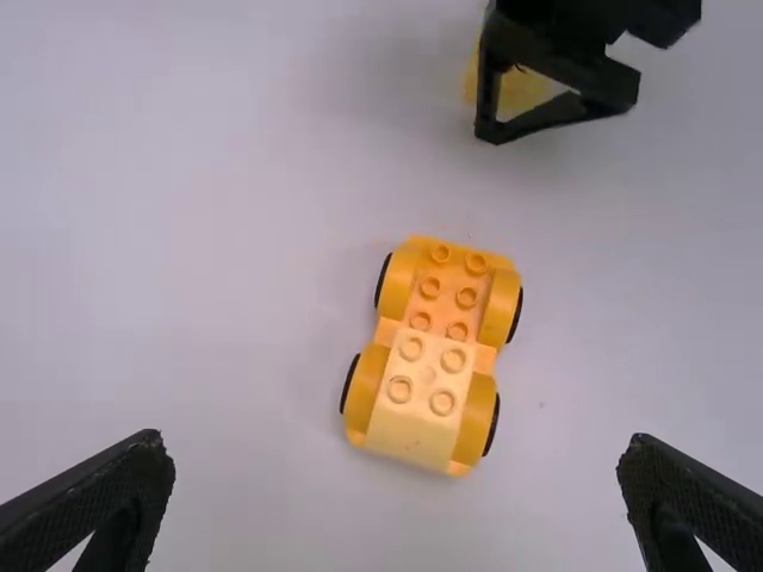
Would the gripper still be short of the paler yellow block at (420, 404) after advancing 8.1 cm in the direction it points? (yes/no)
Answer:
No
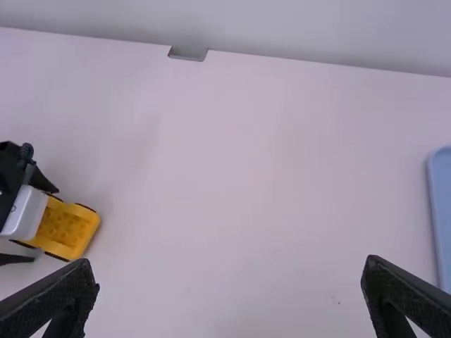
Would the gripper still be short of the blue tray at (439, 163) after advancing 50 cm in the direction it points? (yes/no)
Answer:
No
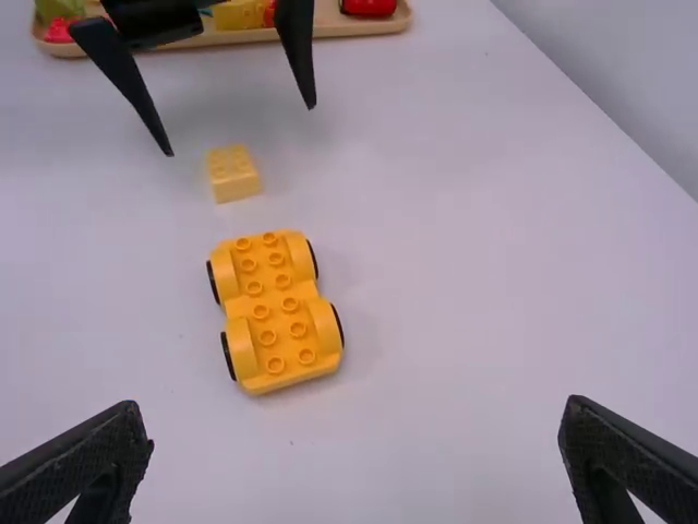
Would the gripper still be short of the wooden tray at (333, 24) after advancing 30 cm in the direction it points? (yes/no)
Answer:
Yes
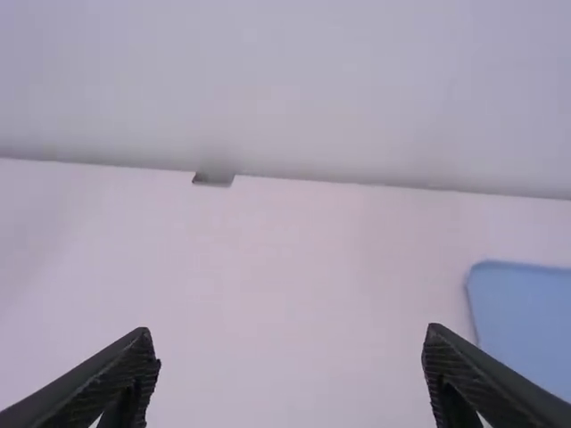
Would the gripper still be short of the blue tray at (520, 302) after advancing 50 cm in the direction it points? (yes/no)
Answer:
No
